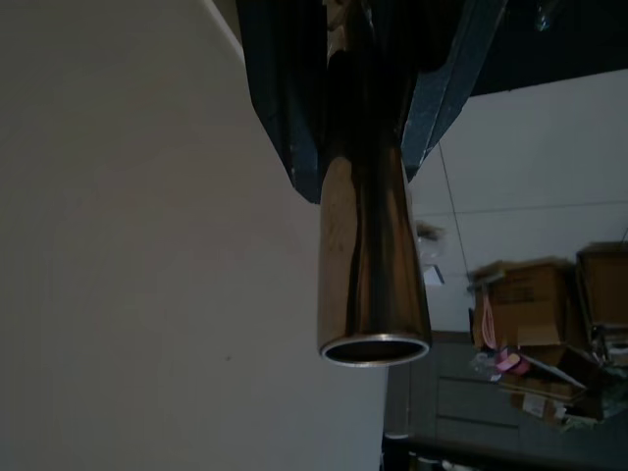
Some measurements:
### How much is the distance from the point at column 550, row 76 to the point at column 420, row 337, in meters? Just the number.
1.061

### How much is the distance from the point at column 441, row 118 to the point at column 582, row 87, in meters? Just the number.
1.107

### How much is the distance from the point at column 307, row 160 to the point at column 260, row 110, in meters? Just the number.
0.013

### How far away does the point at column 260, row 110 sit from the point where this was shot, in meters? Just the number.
0.071

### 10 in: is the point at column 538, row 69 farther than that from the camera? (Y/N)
Y

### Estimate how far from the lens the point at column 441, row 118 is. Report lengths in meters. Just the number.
0.070

